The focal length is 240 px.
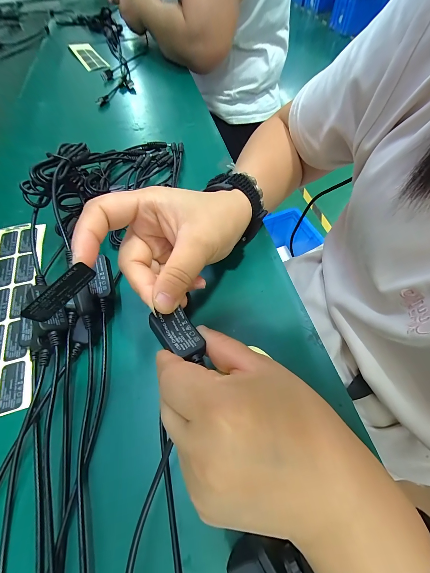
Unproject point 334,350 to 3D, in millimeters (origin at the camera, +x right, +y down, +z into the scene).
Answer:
(127, 67, 257)

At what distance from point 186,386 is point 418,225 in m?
0.18

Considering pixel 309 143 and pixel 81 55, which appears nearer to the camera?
pixel 309 143

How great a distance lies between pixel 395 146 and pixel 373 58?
70 millimetres

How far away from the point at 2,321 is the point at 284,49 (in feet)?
2.78

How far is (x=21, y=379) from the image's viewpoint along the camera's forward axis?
0.646 ft

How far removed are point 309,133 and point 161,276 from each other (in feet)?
0.71

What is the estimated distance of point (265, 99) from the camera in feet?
2.23

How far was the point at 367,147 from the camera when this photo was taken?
0.20 metres

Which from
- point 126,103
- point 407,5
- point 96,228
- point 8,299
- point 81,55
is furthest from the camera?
point 81,55

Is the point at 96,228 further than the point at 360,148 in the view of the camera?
No

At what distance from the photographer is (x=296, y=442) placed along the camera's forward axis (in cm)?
9.5

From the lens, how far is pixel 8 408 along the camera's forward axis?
0.19 meters

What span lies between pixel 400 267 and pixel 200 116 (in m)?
0.40

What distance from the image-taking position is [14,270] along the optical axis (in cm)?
25.3

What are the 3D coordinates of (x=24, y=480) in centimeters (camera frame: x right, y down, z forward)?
(-13.0, 13.2, 16.5)

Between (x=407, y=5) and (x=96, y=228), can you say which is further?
(x=407, y=5)

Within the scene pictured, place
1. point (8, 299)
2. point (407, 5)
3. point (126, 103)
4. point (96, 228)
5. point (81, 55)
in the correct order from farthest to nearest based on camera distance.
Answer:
point (81, 55) → point (126, 103) → point (8, 299) → point (407, 5) → point (96, 228)

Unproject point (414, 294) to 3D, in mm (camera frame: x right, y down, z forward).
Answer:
(142, 6, 172)

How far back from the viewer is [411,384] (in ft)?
0.62

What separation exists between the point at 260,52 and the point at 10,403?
2.746 feet

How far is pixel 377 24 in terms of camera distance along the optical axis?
0.18m

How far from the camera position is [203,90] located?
643 millimetres
